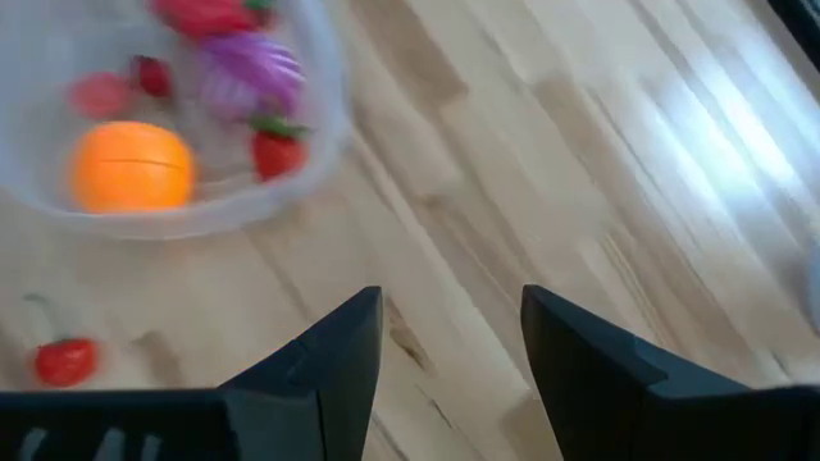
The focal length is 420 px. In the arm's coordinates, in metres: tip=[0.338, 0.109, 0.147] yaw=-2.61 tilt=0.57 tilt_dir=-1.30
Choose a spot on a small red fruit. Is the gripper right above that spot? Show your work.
Small red fruit: pixel (67, 359)
Where the gripper would land: (393, 309)
Offset right in the picture ~ -0.169 m
Offset up in the picture ~ -0.027 m
Picture right, in the arm's axes = (cos(yaw), sin(yaw)) = (cos(-2.61), sin(-2.61)) = (-0.862, -0.507)
Picture up, in the arm's axes = (-sin(yaw), cos(yaw)) = (0.507, -0.862)
Move = offset right * picture right + offset up * picture up = -0.169 * (-0.862, -0.507) + (-0.027) * (0.507, -0.862) = (0.132, 0.109) m
Target = tip + move = (0.338, 0.109) + (0.132, 0.109) = (0.470, 0.218) m
Length of the move = sqrt(0.132**2 + 0.109**2) = 0.171 m
Lined up (within 0.02 m)? 0.171 >= 0.02, so no
